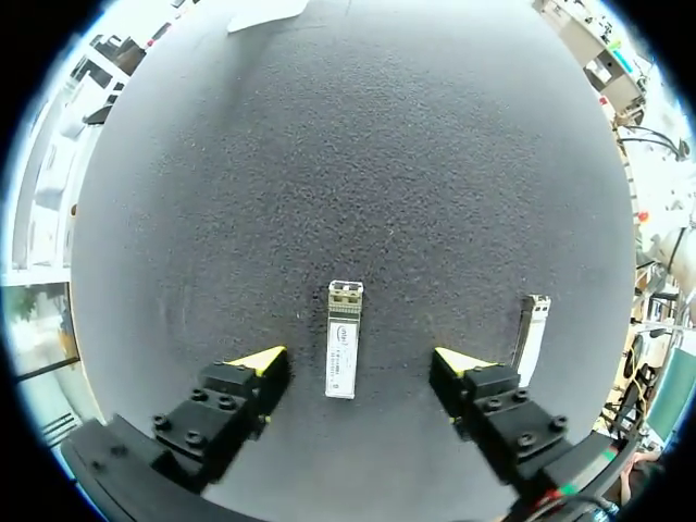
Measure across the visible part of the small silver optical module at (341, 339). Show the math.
True size ≈ 1.4 cm
Edge pixels: (326, 338), (357, 341)
Apparent size = sqrt((357 - 326)^2 + (341 - 338)^2) = 31 px
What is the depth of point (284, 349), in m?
0.100
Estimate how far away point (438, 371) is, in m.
0.091
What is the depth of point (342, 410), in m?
0.098
